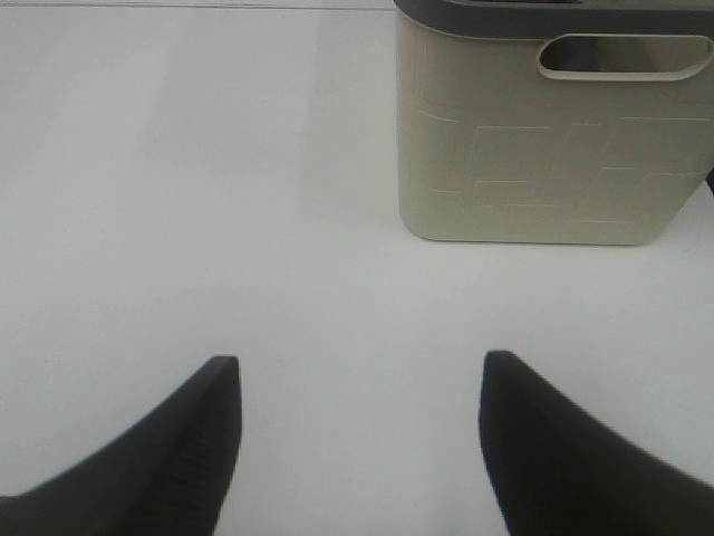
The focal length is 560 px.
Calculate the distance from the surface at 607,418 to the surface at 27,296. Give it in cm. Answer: 42.8
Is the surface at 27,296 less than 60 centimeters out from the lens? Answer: Yes
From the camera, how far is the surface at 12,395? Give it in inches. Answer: 14.9
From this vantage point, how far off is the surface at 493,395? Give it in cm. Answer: 11.1
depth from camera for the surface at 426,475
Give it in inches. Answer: 13.7
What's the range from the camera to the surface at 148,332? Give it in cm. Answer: 41.2
